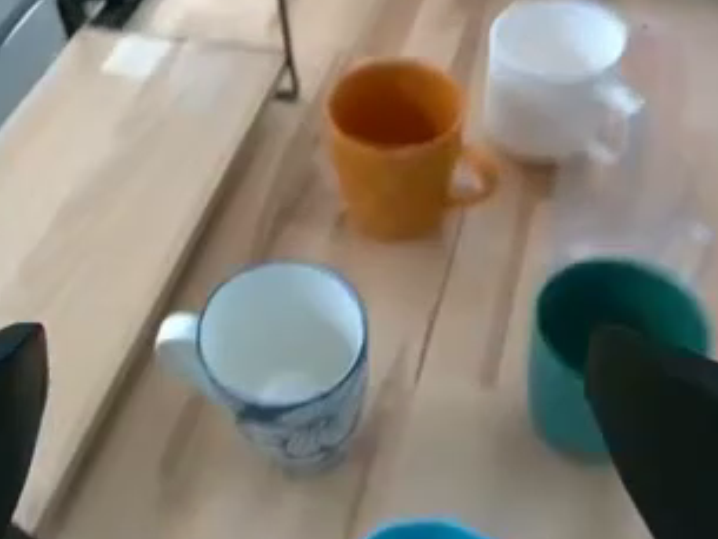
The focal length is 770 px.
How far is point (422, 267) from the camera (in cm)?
51.4
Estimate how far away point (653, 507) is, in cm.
9.2
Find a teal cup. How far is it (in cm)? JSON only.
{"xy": [608, 290], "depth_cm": 38.9}
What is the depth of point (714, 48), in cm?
60.2
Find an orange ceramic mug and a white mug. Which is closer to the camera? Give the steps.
Orange ceramic mug: pixel (399, 182), depth ≈ 47.3 cm
White mug: pixel (269, 349), depth ≈ 39.9 cm
Depths: 39.9 < 47.3
Closer: white mug
